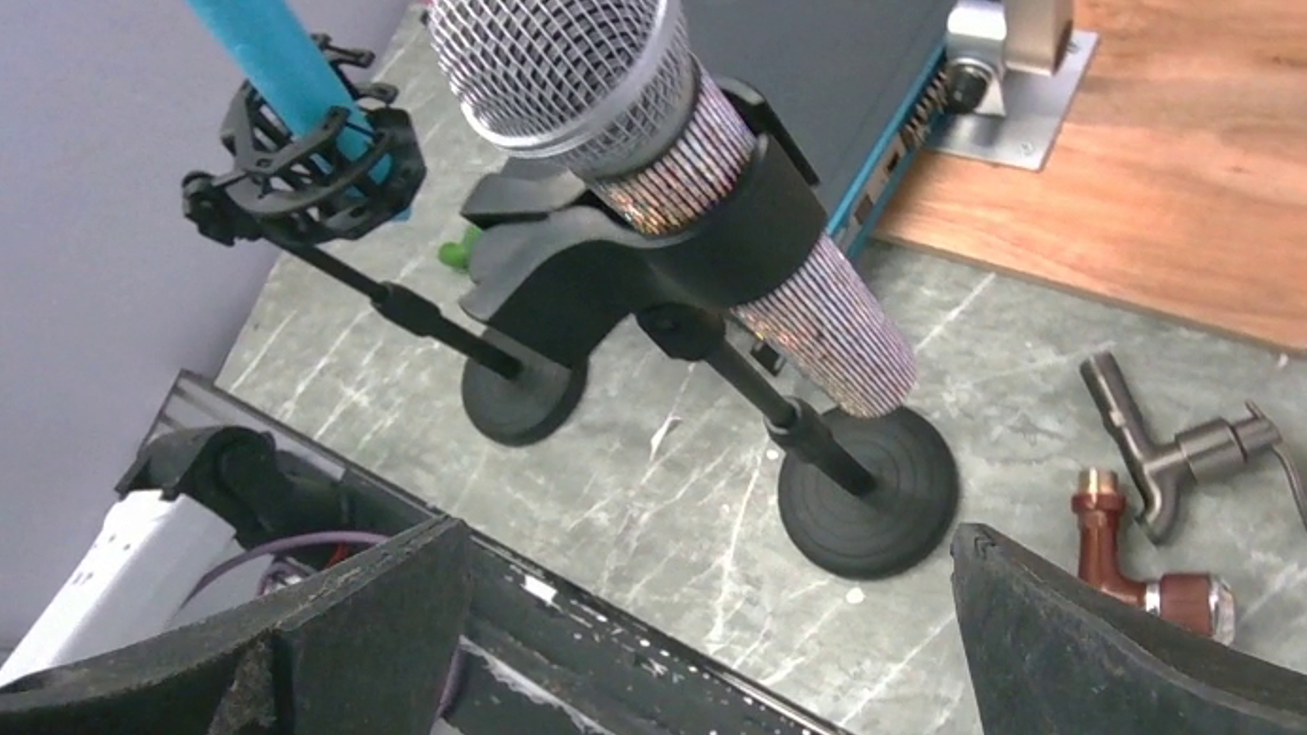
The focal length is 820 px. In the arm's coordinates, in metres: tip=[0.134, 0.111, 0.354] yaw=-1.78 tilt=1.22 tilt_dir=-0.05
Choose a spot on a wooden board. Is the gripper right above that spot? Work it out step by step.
Wooden board: at (1192, 206)
Spot straight below the gripper: (990, 646)
Gap right in the image ≈ 0.135 m
Gap up in the image ≈ 0.236 m
Image right, in the arm's axes = (cos(yaw), sin(yaw)) = (cos(-1.78), sin(-1.78)) = (-0.208, -0.978)
Image up, in the arm's axes = (-sin(yaw), cos(yaw)) = (0.978, -0.208)
Move = gap right × image right + gap up × image up = 0.135 × (-0.208, -0.978) + 0.236 × (0.978, -0.208) = (0.203, -0.181) m
New position = tip + move = (0.134, 0.111) + (0.203, -0.181) = (0.337, -0.070) m
Distance to move = √(0.203² + (-0.181)²) = 0.272 m
Lined up (within 0.02 m)? 0.272 ≥ 0.02, so no
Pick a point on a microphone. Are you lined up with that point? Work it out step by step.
Microphone: at (580, 84)
Spot straight below the gripper: (990, 646)
Gap right in the image ≈ -0.012 m
Gap up in the image ≈ 0.081 m
Image right, in the arm's axes = (cos(yaw), sin(yaw)) = (cos(-1.78), sin(-1.78)) = (-0.208, -0.978)
Image up, in the arm's axes = (-sin(yaw), cos(yaw)) = (0.978, -0.208)
Move = gap right × image right + gap up × image up = -0.012 × (-0.208, -0.978) + 0.081 × (0.978, -0.208) = (0.082, -0.005) m
New position = tip + move = (0.134, 0.111) + (0.082, -0.005) = (0.216, 0.106) m
Distance to move = √(0.082² + (-0.005)²) = 0.082 m
Lined up (within 0.02 m)? 0.082 ≥ 0.02, so no
